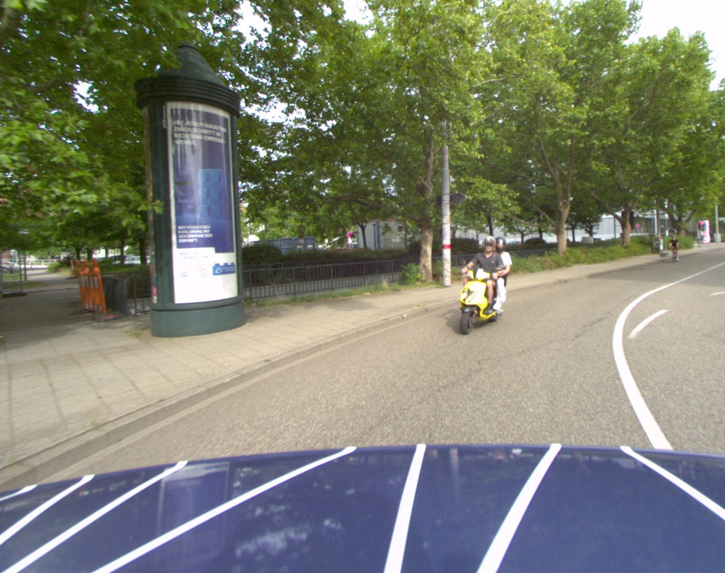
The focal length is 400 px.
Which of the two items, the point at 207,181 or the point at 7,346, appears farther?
the point at 7,346

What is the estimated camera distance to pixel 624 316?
8002mm

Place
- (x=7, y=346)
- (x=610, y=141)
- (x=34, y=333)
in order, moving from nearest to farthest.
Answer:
(x=7, y=346) → (x=34, y=333) → (x=610, y=141)

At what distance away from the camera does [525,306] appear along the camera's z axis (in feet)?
33.1

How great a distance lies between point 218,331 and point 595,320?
24.4 feet

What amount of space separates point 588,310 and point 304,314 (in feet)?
22.5

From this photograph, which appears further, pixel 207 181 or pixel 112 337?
pixel 112 337

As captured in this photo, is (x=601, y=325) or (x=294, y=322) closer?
(x=601, y=325)

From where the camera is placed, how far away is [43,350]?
7892 millimetres

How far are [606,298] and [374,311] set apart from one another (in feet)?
22.3

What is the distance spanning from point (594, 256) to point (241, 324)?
2222cm

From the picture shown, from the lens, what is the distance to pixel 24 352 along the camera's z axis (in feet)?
25.6

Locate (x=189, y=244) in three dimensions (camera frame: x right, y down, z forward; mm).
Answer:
(-2795, -746, 7190)

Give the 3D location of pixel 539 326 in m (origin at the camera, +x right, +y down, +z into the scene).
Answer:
(3.61, 0.81, 7.67)

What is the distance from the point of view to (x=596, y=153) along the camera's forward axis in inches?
683

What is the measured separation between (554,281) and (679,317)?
23.6ft

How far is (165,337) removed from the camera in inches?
286

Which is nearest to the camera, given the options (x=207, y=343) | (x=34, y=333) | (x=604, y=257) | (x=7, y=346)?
(x=207, y=343)

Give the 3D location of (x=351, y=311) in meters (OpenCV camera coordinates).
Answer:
(-0.15, 0.57, 9.87)

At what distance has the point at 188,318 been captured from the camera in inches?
285

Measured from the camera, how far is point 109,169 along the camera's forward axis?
834cm

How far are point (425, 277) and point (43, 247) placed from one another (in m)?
25.9

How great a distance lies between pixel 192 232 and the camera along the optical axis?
7144mm
